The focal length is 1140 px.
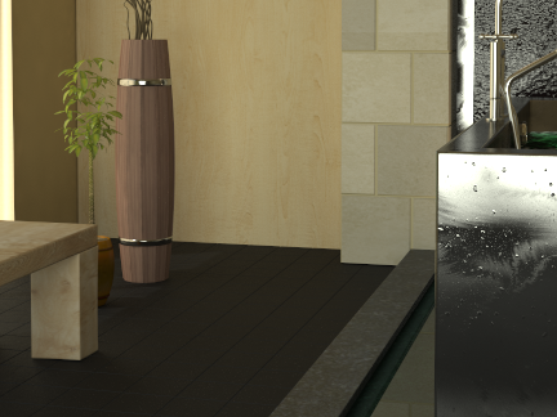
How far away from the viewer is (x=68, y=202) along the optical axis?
5.57 metres

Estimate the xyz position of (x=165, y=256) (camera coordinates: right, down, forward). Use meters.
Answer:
(-0.45, 0.19, 4.66)

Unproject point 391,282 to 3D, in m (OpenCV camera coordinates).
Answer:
(0.42, 0.27, 4.26)

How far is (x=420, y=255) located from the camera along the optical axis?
4.76 metres

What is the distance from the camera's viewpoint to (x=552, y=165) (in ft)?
7.74

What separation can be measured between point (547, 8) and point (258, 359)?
203 cm

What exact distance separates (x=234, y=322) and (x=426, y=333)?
67 centimetres

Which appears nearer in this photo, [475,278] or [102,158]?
[475,278]

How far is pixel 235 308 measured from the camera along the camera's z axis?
4.21 metres

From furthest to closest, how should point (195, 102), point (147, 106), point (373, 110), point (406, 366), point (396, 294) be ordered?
1. point (195, 102)
2. point (373, 110)
3. point (147, 106)
4. point (396, 294)
5. point (406, 366)

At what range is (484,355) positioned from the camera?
2458 mm

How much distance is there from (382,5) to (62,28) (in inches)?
62.5

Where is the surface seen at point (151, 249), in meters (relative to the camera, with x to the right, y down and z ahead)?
(-0.51, 0.16, 4.61)

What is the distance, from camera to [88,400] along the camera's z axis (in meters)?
3.18

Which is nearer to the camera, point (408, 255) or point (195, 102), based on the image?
point (408, 255)

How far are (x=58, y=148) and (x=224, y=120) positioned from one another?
80 centimetres

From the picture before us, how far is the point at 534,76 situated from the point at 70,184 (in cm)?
229

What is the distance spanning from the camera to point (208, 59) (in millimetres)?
5370

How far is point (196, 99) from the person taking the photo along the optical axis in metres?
5.41

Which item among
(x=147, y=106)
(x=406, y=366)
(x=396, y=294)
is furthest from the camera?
(x=147, y=106)

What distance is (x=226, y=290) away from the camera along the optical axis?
4504mm

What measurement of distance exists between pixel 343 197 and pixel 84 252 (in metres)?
1.68

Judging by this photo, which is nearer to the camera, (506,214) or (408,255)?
(506,214)
